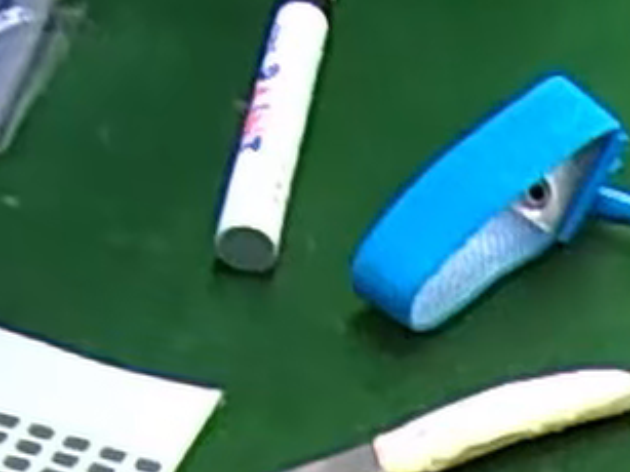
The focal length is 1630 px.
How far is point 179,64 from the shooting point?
0.450 metres

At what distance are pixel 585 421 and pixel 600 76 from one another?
0.457 ft

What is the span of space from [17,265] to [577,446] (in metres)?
0.137

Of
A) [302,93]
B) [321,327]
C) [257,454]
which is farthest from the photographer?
[302,93]

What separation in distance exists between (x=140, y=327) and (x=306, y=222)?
0.166ft

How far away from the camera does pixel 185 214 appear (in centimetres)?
40.1

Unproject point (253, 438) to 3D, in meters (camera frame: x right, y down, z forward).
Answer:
(-0.013, 0.043, 0.345)

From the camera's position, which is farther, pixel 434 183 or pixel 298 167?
pixel 298 167

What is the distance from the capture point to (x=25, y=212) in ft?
1.316

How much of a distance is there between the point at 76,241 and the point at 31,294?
22 millimetres

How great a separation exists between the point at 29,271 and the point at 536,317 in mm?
119

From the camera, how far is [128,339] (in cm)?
36.7

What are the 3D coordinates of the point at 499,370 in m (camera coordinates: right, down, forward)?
(0.041, 0.030, 0.359)

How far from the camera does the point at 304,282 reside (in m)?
0.384

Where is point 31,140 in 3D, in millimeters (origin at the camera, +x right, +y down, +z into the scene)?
(-72, -24, 418)

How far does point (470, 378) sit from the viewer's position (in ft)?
1.173

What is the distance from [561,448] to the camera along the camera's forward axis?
34.1 centimetres

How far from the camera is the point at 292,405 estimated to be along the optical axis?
1.168ft

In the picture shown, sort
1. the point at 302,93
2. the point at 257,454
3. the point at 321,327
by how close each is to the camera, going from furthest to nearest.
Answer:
the point at 302,93 → the point at 321,327 → the point at 257,454

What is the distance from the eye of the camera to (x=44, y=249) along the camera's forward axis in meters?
0.391

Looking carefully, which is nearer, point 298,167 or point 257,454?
point 257,454

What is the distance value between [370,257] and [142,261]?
0.060 metres

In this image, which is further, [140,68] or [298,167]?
[140,68]
